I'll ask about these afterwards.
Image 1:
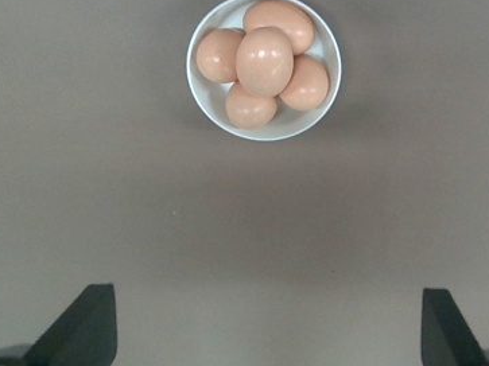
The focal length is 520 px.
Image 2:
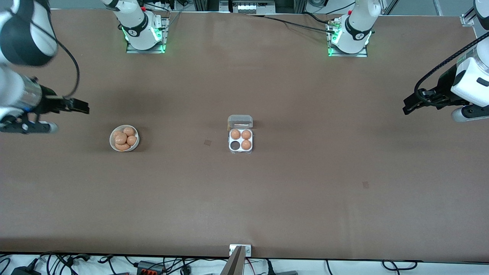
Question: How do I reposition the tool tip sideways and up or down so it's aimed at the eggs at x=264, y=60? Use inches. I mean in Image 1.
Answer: left 0.7 inches; up 2.8 inches

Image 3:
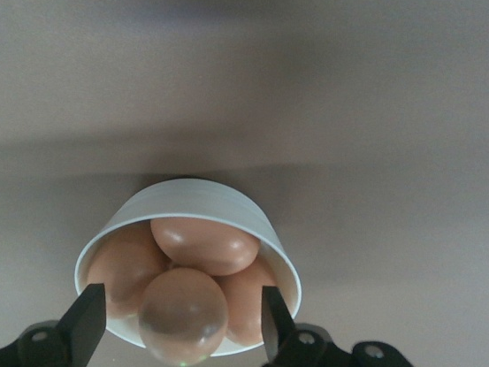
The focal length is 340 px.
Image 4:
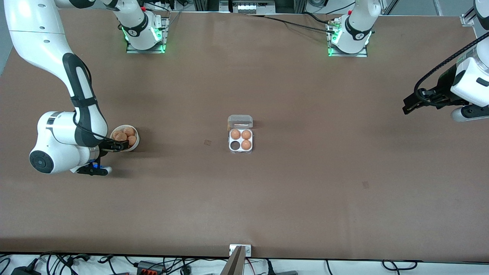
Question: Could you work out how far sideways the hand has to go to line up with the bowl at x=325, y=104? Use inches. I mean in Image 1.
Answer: right 1.1 inches

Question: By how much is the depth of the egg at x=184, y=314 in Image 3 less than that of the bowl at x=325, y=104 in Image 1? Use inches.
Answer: 10.6 inches

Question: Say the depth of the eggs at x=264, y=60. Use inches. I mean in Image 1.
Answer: 14.7 inches

